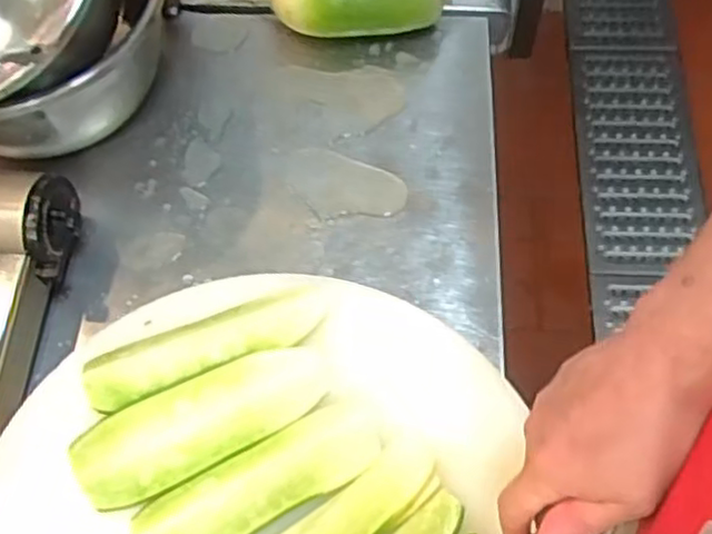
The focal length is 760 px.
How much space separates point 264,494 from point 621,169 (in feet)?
4.35

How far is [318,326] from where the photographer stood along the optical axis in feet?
1.83

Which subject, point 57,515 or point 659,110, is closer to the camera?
point 57,515

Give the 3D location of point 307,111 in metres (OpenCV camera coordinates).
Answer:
(-0.047, -0.152, 0.743)

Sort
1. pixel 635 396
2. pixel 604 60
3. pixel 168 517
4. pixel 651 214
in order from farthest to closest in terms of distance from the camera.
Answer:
pixel 604 60 > pixel 651 214 > pixel 168 517 > pixel 635 396

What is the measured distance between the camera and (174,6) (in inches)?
32.04

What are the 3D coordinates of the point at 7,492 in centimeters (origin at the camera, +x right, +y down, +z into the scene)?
(-26.8, 17.3, 58.4)

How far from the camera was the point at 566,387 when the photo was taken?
41.3 cm

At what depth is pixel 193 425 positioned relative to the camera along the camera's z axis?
0.54m

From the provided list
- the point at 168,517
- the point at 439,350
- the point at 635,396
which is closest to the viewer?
the point at 635,396

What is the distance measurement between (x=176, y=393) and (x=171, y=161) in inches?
10.57

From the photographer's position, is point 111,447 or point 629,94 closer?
point 111,447

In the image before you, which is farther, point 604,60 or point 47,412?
point 604,60

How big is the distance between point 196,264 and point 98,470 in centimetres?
21.4

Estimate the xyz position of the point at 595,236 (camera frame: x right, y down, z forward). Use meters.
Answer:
(0.492, -0.063, 1.559)

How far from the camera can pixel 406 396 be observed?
1.808ft

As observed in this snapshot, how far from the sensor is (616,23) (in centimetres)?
184.3

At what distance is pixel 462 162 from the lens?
2.316 ft

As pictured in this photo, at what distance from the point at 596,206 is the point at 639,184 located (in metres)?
0.12

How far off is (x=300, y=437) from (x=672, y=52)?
1629 millimetres

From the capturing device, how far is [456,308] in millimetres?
641

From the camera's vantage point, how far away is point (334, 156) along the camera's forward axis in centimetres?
71.7

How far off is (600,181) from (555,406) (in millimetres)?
1302
